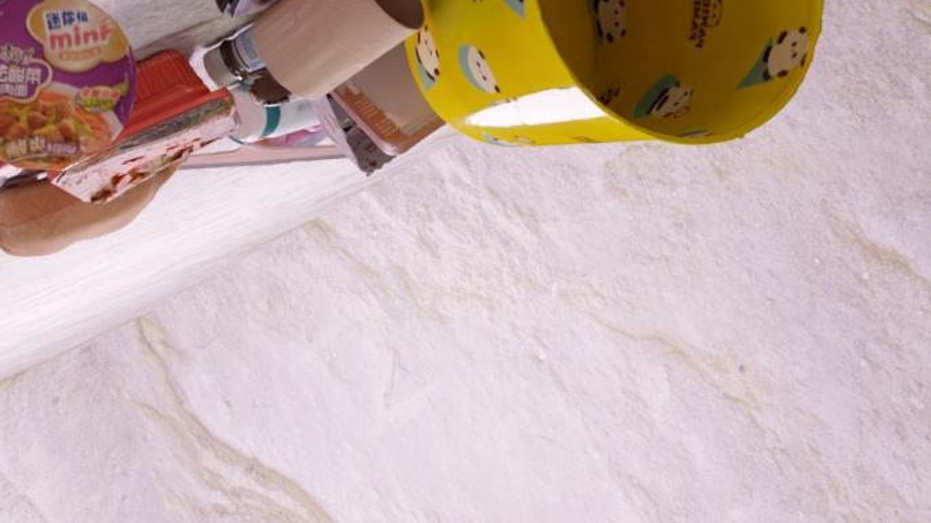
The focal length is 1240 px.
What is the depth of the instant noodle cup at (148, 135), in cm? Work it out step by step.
Edges: (185, 58), (75, 198)
Real size ≈ 15.6 cm
Size in the image = √((185 − 75)² + (198 − 58)²) = 178 px
Depth = focal length × real size / size in the image = 1240 × 15.6 / 178 = 108.7 cm
